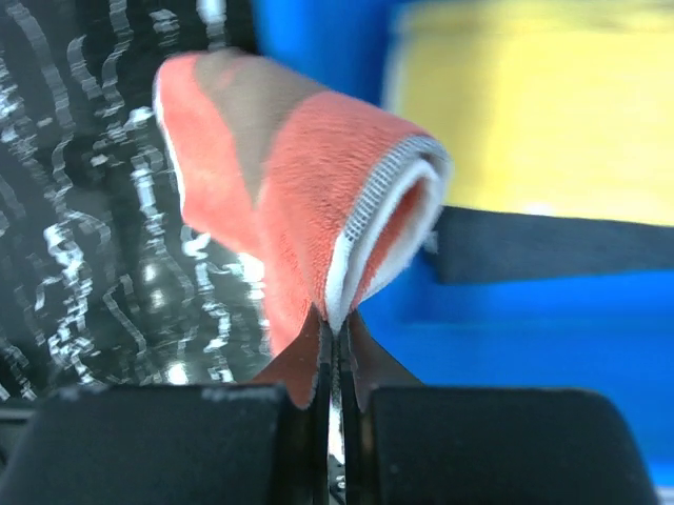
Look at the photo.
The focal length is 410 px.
distance camera the point at 594,304
A rough figure will do. Tell me briefly.
About 0.32 metres.
Which sits in front relative to the camera, the point at 190,291 or the point at 490,250? Answer in a sentence.
The point at 490,250 sits closer.
Guess how far the point at 342,250 is from the lens. A rough figure will do. Answer in a sentence.
The depth is 0.11 metres.
how far away is the point at 496,356 from the camera in this shot
A rough figure will do. Tell me briefly.
Depth: 0.32 metres.
Find which of the point at 94,20 and the point at 22,356 lies farther from the camera. Tell me briefly.
The point at 22,356.
